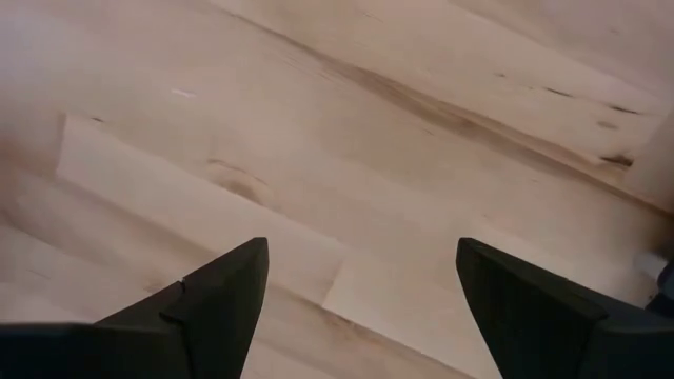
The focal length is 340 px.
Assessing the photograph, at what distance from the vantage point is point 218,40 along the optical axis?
18.5 centimetres

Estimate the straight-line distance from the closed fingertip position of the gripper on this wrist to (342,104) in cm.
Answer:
10.1

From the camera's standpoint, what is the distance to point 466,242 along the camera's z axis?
0.339 feet

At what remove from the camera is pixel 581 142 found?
0.574 ft

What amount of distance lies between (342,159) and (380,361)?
0.132 m

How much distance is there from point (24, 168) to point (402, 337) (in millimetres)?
264

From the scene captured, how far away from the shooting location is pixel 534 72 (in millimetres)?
170

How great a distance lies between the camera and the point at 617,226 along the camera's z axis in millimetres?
183

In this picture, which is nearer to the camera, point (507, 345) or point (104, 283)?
point (507, 345)

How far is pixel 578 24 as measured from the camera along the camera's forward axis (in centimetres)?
16.3

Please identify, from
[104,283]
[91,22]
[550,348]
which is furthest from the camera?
[104,283]

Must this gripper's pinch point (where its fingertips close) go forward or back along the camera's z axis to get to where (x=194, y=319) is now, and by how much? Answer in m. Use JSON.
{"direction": "back", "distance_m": 0.048}

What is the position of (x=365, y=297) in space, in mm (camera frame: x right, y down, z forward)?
(20, 64, 211)

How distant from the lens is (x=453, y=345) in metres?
0.211

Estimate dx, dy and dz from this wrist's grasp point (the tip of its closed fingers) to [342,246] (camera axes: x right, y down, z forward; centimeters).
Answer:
(-0.5, 1.3, 9.5)

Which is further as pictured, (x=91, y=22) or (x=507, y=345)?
(x=91, y=22)

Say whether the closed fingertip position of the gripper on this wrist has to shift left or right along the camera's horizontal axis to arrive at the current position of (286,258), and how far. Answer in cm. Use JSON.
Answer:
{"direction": "left", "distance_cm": 3.9}

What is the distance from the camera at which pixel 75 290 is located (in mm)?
238

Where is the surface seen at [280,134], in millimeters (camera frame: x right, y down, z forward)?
(-30, -33, 193)

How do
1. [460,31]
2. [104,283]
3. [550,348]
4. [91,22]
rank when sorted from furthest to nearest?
[104,283]
[91,22]
[460,31]
[550,348]

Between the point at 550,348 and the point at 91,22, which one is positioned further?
the point at 91,22

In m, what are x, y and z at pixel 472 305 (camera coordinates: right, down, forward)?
(0.040, 0.032, 0.098)

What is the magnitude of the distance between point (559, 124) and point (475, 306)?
12.8cm

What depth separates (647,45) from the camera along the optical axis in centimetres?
16.1

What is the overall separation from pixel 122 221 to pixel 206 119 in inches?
3.56

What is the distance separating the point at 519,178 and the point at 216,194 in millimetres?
172

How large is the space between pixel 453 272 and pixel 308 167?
104 millimetres
